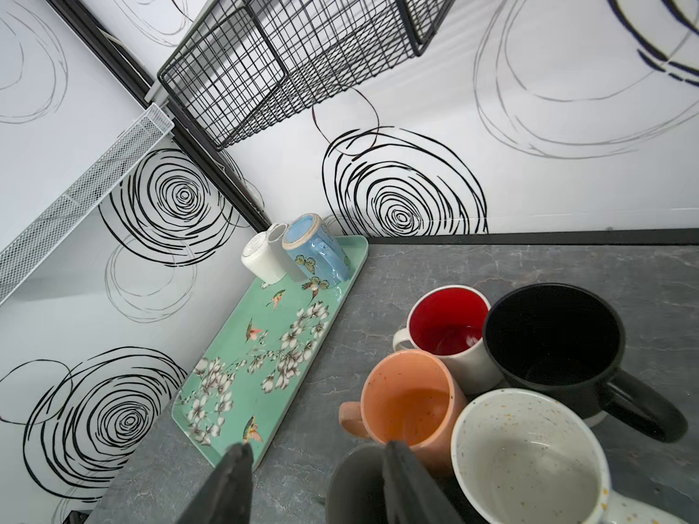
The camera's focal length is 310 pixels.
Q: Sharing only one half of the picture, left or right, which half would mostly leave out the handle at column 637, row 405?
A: Left
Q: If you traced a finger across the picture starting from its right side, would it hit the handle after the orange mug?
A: No
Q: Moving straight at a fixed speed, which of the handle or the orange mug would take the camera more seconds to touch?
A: The orange mug
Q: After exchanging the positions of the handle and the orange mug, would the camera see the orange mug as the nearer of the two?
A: Yes
